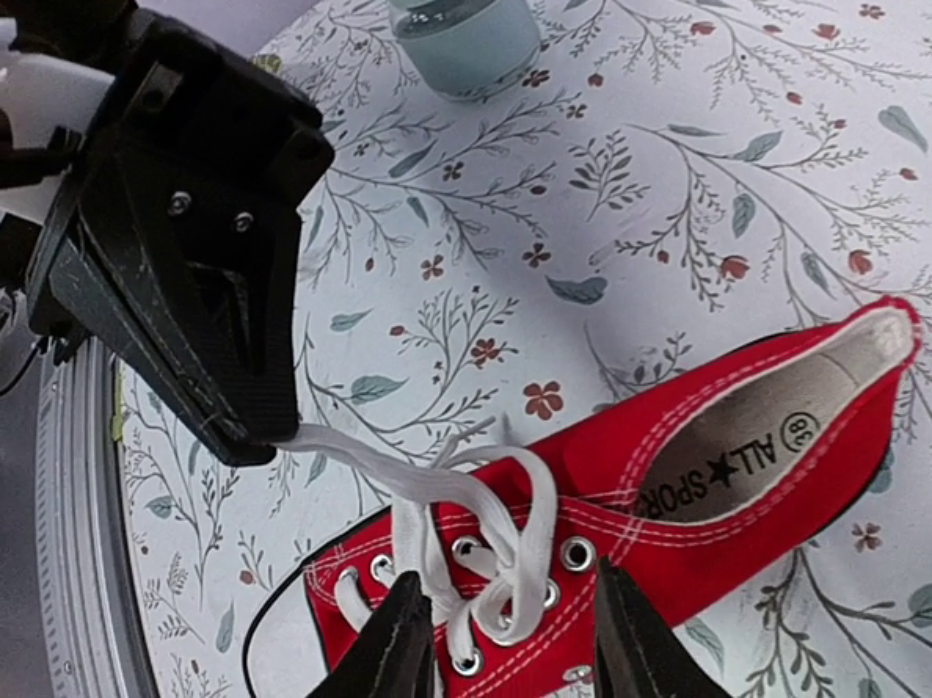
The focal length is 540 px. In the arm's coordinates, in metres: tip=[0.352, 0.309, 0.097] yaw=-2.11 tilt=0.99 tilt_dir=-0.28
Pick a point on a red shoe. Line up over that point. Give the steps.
Red shoe: pixel (709, 474)
Spot straight below the gripper: (566, 587)
Offset right in the picture ≈ 0.039 m
Offset up in the picture ≈ 0.032 m
Picture right, in the arm's axes = (cos(yaw), sin(yaw)) = (cos(-2.11), sin(-2.11)) = (-0.513, -0.858)
Picture up, in the arm's axes = (-sin(yaw), cos(yaw)) = (0.858, -0.513)
Move = offset right × picture right + offset up × picture up = 0.039 × (-0.513, -0.858) + 0.032 × (0.858, -0.513) = (0.007, -0.050) m
Target = tip + move = (0.352, 0.309) + (0.007, -0.050) = (0.359, 0.259) m
Distance to move = √(0.007² + (-0.050)²) = 0.050 m
Already lined up (within 0.02 m)? 0.050 ≥ 0.02, so no
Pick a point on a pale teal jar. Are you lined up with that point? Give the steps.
Pale teal jar: pixel (462, 19)
Spot straight below the gripper: (566, 587)
Offset right in the picture ≈ -0.033 m
Offset up in the picture ≈ 0.264 m
Picture right, in the arm's axes = (cos(yaw), sin(yaw)) = (cos(-2.11), sin(-2.11)) = (-0.513, -0.858)
Picture up, in the arm's axes = (-sin(yaw), cos(yaw)) = (0.858, -0.513)
Move = offset right × picture right + offset up × picture up = -0.033 × (-0.513, -0.858) + 0.264 × (0.858, -0.513) = (0.243, -0.107) m
Target = tip + move = (0.352, 0.309) + (0.243, -0.107) = (0.595, 0.202) m
Distance to move = √(0.243² + (-0.107)²) = 0.266 m
Lined up (within 0.02 m)? 0.266 ≥ 0.02, so no
